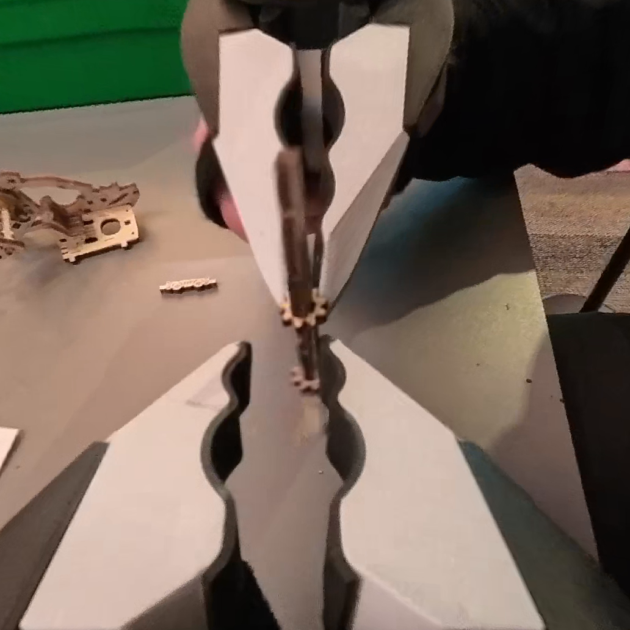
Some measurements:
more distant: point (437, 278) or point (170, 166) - Point (170, 166)
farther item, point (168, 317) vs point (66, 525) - Point (168, 317)
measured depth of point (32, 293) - 28.9 cm
